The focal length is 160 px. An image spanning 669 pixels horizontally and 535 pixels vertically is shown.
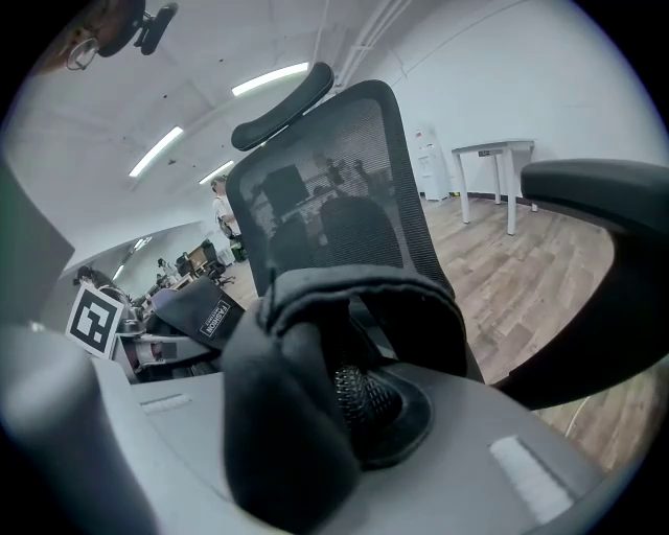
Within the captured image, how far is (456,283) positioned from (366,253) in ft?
2.902

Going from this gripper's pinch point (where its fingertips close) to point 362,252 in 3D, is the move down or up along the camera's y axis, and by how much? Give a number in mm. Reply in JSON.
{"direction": "up", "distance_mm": 84}

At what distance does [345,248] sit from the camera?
1.007 feet

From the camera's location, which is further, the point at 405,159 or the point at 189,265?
the point at 189,265

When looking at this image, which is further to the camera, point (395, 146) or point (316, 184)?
point (316, 184)

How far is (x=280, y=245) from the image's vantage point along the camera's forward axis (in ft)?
1.186

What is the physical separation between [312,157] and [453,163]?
2748mm

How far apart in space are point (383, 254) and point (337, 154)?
0.741 ft

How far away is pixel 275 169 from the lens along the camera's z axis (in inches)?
13.70

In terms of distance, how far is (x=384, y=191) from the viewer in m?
0.262

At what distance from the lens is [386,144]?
241 mm

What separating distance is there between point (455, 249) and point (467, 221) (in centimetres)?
54.7

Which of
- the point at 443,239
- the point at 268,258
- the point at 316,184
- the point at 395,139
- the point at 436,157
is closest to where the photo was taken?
the point at 395,139

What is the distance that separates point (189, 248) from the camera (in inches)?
164.66

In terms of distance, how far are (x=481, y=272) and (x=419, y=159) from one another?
2.259 m

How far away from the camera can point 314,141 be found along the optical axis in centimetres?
30.0

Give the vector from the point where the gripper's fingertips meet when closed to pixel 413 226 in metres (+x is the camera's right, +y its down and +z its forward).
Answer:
(0.140, -0.125, 0.139)

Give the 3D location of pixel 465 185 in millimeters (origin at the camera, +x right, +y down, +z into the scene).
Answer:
(1242, -790, 1137)

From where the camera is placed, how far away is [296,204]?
0.334 meters

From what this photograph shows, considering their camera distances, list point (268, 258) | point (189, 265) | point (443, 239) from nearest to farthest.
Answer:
1. point (268, 258)
2. point (443, 239)
3. point (189, 265)

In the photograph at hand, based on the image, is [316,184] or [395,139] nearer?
[395,139]

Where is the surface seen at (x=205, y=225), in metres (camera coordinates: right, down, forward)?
(-4.477, -1.514, 4.490)

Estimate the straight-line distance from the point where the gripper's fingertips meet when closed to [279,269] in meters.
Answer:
0.298

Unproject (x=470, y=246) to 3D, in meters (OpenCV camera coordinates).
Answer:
(1.100, -0.183, 1.035)

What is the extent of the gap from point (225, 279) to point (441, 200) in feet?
15.436

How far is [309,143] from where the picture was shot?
1.001 feet

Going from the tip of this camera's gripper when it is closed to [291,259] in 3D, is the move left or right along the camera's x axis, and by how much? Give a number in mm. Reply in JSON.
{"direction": "left", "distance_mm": 93}
